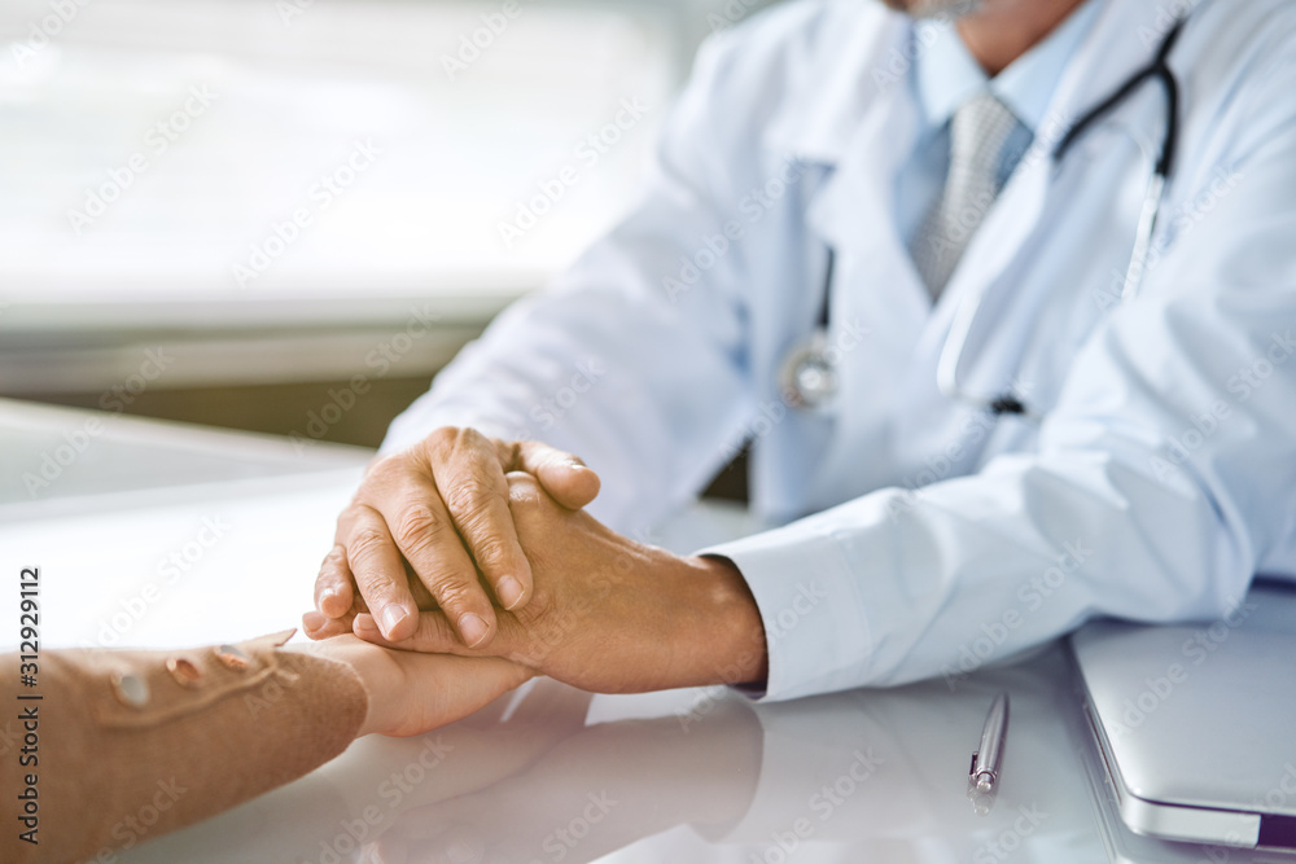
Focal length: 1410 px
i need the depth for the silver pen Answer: 83.5 centimetres.
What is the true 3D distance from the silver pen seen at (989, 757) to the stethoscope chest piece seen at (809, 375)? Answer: 66.2 centimetres.
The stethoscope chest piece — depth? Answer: 144.6 centimetres.
